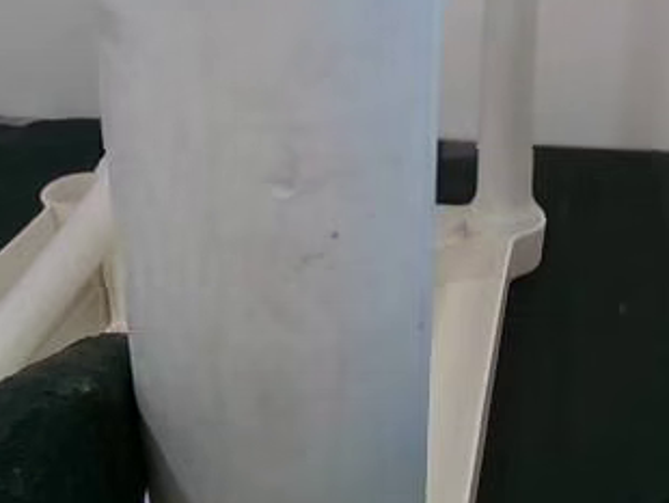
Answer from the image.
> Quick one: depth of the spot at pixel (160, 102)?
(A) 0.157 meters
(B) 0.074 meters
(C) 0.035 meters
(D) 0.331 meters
(B)
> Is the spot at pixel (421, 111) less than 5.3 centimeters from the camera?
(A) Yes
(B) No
(B)
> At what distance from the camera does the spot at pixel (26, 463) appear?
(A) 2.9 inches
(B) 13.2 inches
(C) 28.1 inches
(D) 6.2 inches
(A)
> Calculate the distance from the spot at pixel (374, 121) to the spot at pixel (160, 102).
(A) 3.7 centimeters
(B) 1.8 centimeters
(B)
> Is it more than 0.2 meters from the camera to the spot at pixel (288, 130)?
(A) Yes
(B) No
(B)
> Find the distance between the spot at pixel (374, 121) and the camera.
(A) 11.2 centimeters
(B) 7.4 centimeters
(B)
